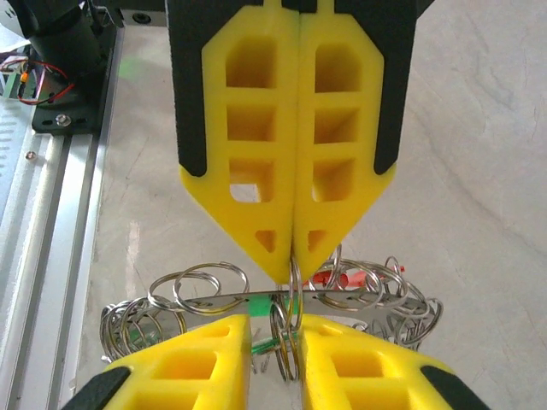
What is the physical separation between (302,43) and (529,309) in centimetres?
33.9

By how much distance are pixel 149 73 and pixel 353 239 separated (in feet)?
1.005

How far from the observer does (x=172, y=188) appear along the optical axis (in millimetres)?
336

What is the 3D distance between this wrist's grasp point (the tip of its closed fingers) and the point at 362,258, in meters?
0.233

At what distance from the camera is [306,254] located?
8.4cm

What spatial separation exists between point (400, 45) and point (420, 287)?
0.271 m

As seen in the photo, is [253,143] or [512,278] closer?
[253,143]

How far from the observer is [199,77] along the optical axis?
0.071 m

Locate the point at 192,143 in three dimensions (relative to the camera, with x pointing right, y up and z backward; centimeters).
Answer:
(-1.7, 1.4, -7.4)

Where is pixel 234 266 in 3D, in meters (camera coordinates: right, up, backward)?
(-0.031, -0.054, -0.302)

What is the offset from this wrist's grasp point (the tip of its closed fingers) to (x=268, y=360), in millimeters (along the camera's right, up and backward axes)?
(-2, -90, -177)

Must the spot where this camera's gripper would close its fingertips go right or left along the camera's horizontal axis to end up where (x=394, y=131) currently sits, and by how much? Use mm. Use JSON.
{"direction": "right", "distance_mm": 29}

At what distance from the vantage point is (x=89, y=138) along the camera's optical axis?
35.9 cm

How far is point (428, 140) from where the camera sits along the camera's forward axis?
37.2 cm

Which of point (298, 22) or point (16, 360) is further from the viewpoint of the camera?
point (16, 360)

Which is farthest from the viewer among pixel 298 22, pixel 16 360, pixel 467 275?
pixel 467 275

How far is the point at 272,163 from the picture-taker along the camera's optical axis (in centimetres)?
7.8

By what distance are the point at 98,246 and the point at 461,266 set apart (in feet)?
1.101

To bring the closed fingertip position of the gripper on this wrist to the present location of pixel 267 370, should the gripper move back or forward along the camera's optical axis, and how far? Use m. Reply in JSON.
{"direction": "forward", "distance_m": 0.175}

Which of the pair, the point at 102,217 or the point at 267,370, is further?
the point at 102,217

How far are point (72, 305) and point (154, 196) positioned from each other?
11.8 cm

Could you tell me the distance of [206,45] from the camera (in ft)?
0.228

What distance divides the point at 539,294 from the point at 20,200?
49.4 centimetres

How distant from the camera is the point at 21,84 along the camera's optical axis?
0.377 m

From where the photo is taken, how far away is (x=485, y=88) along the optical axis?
41.0 cm

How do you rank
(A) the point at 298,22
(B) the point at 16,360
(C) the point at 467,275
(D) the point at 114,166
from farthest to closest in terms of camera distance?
(D) the point at 114,166, (C) the point at 467,275, (B) the point at 16,360, (A) the point at 298,22

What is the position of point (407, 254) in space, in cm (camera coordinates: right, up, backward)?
(12.9, -4.6, -31.3)
